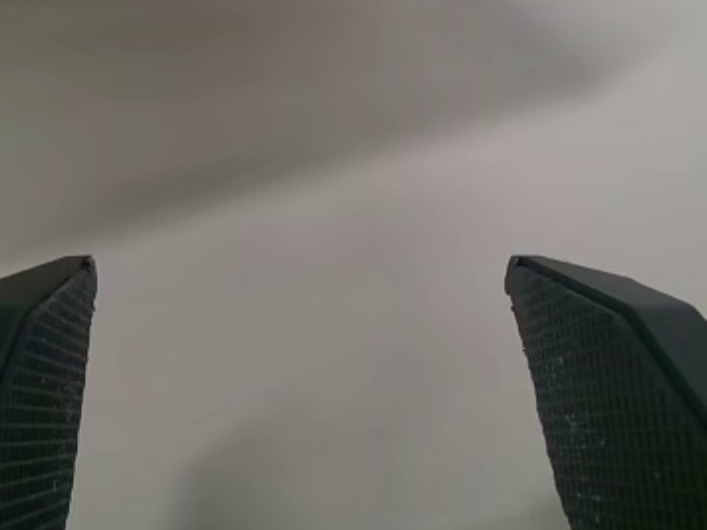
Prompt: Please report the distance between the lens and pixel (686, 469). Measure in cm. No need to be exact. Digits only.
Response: 7

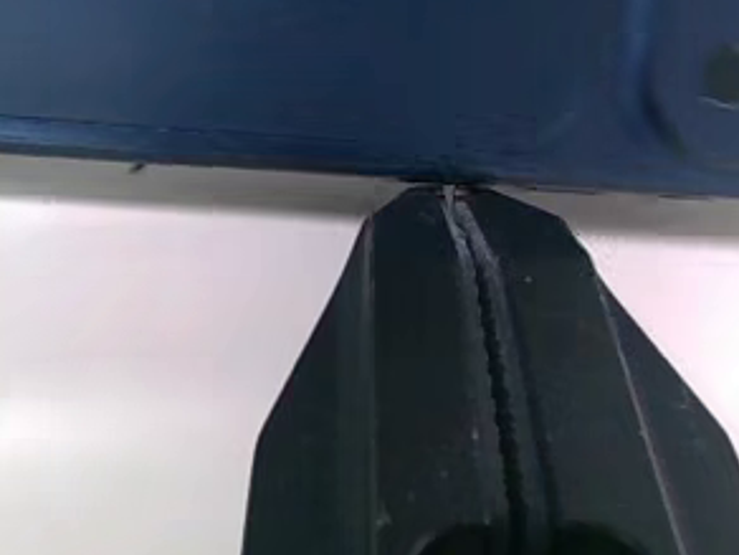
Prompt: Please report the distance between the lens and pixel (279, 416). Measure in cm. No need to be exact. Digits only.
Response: 7

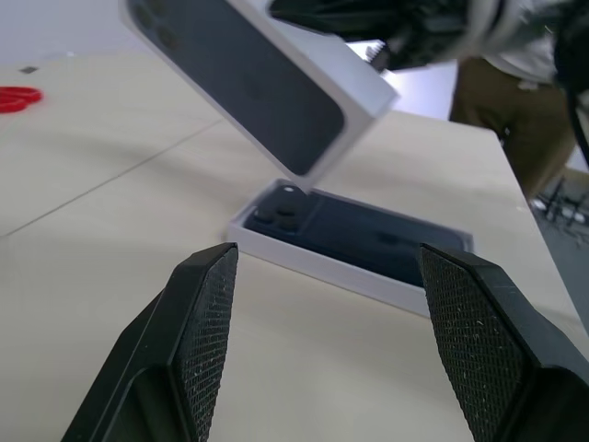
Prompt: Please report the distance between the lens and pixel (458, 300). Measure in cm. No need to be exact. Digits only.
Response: 8

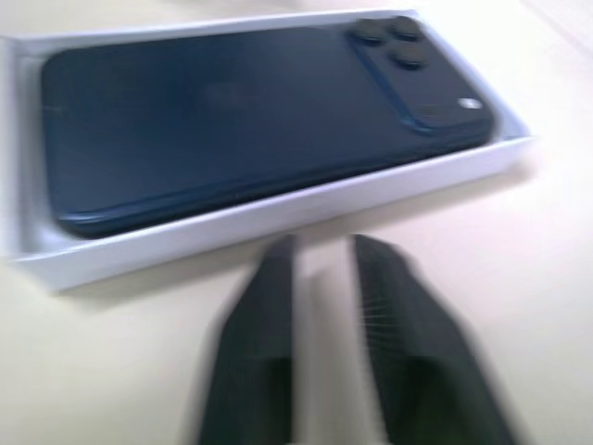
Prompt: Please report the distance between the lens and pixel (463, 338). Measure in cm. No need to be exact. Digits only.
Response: 7

